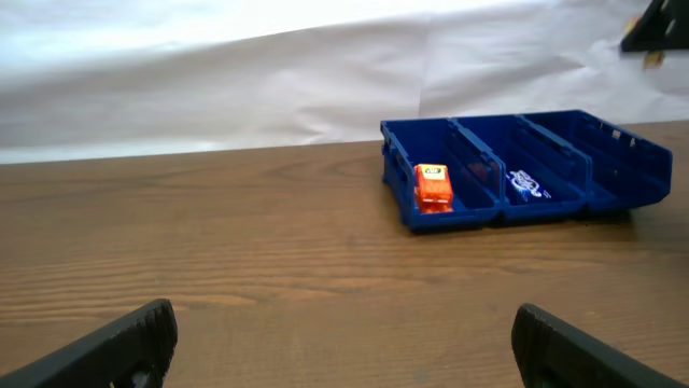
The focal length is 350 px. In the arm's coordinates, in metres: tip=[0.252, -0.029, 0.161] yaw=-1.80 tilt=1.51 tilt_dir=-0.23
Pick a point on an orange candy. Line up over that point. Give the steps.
Orange candy: at (434, 194)
Where the gripper would land: below the image
Offset right in the image ~ 0.092 m
Offset up in the image ~ 0.287 m
Image right, in the arm's axes = (cos(yaw), sin(yaw)) = (cos(-1.80), sin(-1.80)) = (-0.227, -0.974)
Image up, in the arm's axes = (-sin(yaw), cos(yaw)) = (0.974, -0.227)
Move = offset right * image right + offset up * image up = 0.092 * (-0.227, -0.974) + 0.287 * (0.974, -0.227) = (0.259, -0.155) m
Goal = tip + move = (0.252, -0.029) + (0.259, -0.155) = (0.511, -0.184) m
Length of the move = sqrt(0.259**2 + (-0.155)**2) = 0.302 m
Lined up before the move (within 0.02 m)? 0.302 >= 0.02, so no
